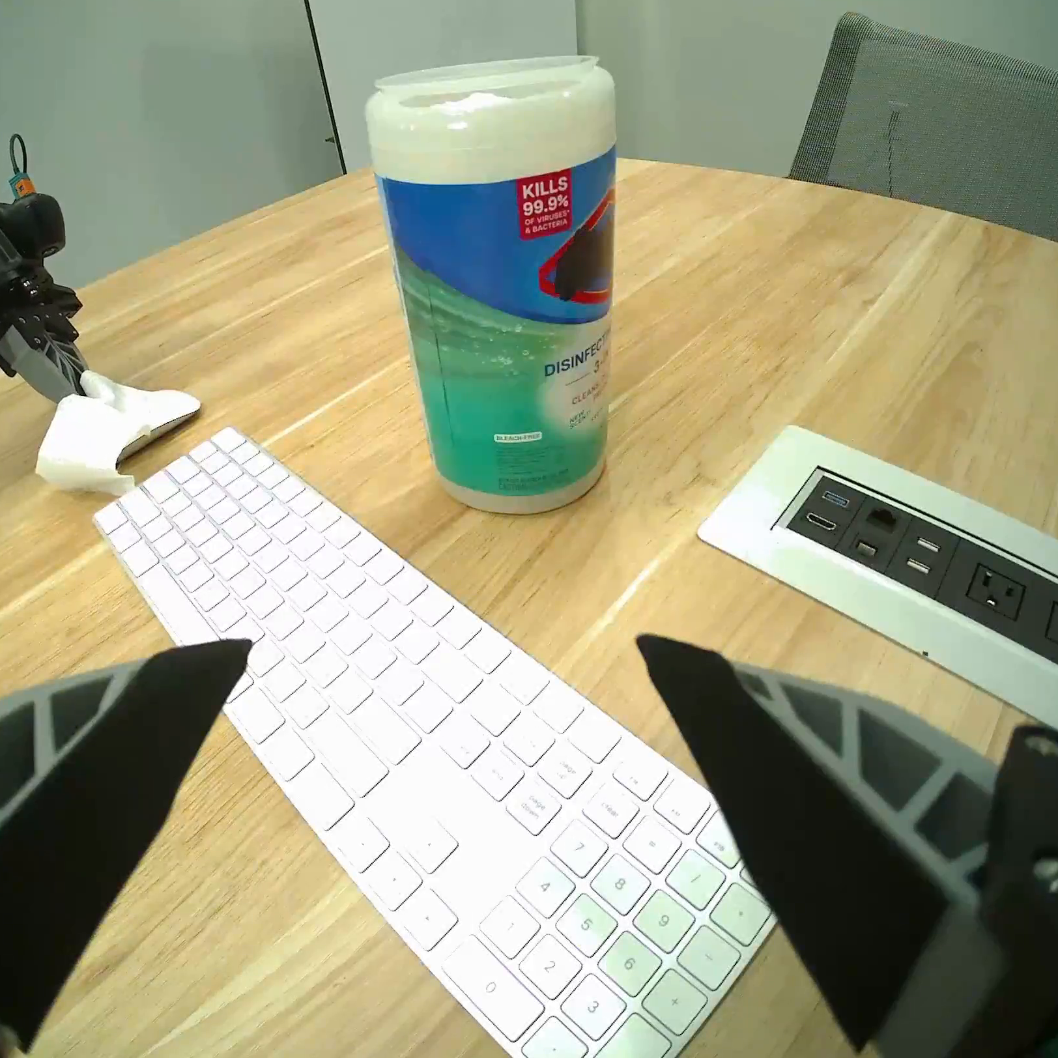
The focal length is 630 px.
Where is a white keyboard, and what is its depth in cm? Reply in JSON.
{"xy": [546, 862], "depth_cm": 21.8}
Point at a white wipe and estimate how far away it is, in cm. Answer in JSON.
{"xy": [100, 427], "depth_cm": 43.2}
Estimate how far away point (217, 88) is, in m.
1.80
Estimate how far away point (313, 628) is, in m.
0.31
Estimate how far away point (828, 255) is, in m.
0.55
